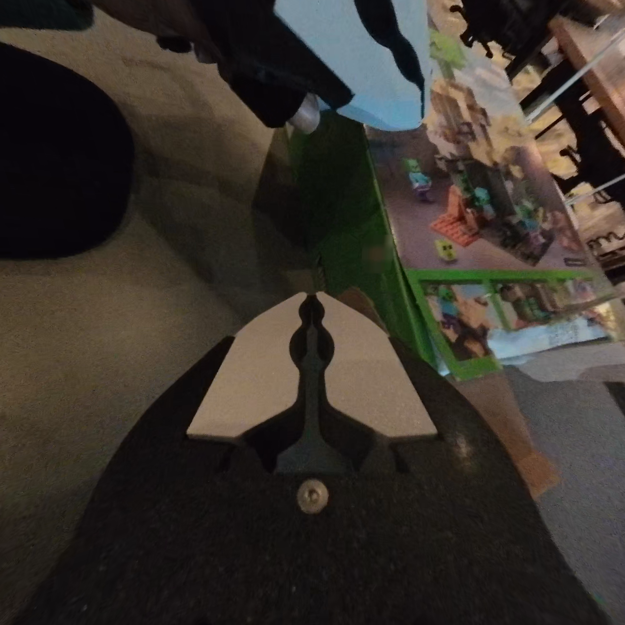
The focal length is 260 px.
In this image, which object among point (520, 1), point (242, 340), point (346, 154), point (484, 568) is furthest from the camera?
point (520, 1)

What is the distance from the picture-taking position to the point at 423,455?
60 millimetres

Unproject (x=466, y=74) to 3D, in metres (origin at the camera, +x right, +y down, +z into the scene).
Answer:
(0.122, -0.188, 0.207)

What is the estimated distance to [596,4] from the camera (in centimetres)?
114.9

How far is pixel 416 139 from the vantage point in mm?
155

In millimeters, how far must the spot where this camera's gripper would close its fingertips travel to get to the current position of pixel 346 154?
87

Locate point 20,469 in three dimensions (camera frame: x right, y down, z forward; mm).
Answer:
(-130, 70, 117)

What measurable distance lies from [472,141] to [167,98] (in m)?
0.227

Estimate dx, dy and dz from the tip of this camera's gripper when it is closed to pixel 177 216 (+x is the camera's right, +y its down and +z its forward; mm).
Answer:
(-92, -57, 34)

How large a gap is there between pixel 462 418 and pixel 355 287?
9.2 cm

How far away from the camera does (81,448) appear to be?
4.98 inches

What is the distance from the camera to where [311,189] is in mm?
200

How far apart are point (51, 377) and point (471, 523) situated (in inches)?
7.01

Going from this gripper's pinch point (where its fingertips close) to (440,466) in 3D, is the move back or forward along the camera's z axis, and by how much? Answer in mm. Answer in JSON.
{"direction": "back", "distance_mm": 86}

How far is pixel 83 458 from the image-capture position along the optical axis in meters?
0.126

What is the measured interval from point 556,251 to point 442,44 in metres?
0.181

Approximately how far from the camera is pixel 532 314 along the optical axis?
14.6 centimetres

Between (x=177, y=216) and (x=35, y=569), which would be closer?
(x=35, y=569)

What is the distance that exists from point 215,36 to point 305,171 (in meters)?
0.124

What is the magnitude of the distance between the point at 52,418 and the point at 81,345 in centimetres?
3.6

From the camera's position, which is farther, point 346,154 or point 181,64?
point 181,64

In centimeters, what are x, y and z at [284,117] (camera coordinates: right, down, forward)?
(-1.3, -9.2, 12.3)

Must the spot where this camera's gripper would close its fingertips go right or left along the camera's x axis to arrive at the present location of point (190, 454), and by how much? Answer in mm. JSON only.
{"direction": "left", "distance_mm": 28}

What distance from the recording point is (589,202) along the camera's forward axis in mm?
2459

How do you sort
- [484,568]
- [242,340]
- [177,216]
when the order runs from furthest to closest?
[177,216]
[242,340]
[484,568]

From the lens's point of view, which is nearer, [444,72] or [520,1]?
[444,72]

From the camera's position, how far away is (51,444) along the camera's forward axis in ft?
0.404
